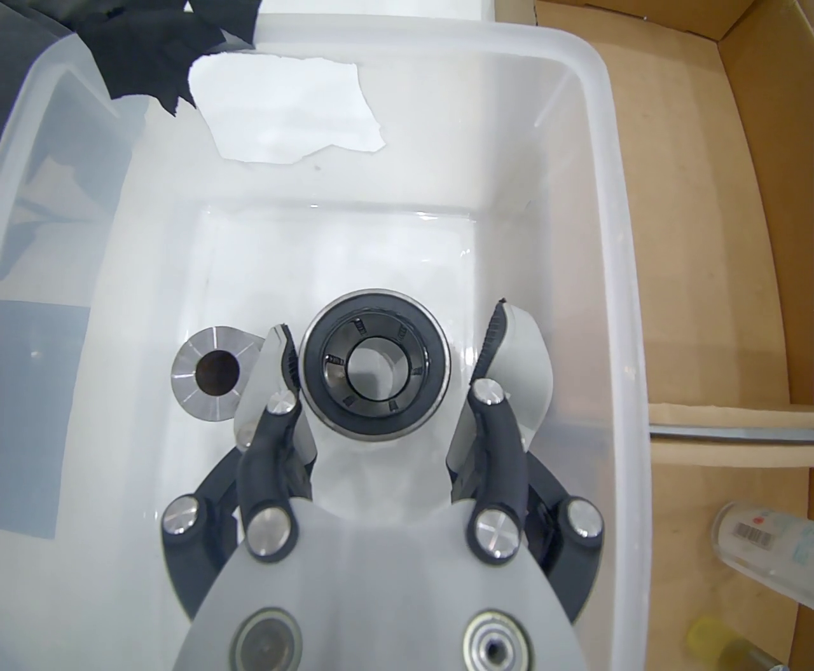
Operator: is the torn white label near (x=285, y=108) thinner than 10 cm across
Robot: Yes.
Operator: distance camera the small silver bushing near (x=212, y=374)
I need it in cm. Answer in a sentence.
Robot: The distance from the camera to the small silver bushing near (x=212, y=374) is 12.4 cm.
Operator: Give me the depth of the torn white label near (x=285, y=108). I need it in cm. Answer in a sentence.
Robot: The torn white label near (x=285, y=108) lies at roughly 12.1 cm from the camera.
